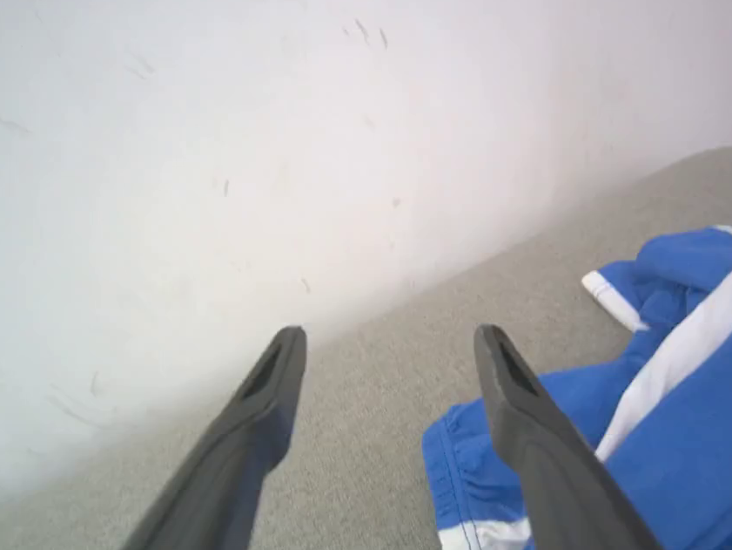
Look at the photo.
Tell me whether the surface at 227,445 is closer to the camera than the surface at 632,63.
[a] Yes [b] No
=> a
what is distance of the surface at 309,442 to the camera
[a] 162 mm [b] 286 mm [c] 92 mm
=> b
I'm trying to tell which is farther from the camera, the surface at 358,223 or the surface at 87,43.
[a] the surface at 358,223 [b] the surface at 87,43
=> a
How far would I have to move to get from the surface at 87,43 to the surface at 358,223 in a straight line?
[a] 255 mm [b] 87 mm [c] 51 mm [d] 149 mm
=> a
